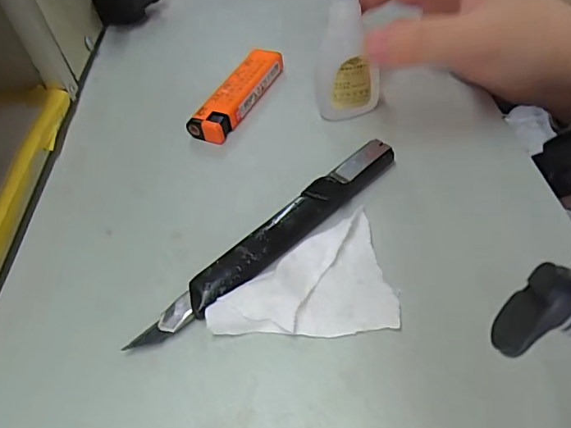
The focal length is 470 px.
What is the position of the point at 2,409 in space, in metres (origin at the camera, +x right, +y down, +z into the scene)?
(-0.106, 0.073, 0.177)

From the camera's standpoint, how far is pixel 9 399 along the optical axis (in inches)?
7.05

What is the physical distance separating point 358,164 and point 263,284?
7.8 cm

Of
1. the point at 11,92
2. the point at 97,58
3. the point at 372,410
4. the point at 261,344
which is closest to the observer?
the point at 372,410

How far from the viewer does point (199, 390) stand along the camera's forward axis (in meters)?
0.17

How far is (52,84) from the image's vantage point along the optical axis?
291 mm

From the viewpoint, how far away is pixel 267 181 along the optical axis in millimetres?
245

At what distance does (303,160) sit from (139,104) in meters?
0.12

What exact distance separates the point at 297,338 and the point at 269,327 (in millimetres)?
12

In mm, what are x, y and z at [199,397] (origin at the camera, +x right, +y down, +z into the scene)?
(-31, 67, 172)

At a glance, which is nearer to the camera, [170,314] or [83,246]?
[170,314]

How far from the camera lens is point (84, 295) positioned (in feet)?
0.68

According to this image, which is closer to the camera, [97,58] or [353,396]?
[353,396]

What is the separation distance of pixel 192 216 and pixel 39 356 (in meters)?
0.09

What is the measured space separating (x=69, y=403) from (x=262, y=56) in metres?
0.22

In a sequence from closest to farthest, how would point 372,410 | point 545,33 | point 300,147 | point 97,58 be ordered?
point 372,410 < point 545,33 < point 300,147 < point 97,58

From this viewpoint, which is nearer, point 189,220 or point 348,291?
point 348,291

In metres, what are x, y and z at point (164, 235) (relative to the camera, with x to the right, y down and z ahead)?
(-0.058, 0.010, 0.228)

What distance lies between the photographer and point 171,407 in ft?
0.56

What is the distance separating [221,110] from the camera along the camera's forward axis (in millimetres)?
269

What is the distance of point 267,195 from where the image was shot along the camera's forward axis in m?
0.24

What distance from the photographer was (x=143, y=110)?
0.970 ft

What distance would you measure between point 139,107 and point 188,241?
0.12 m
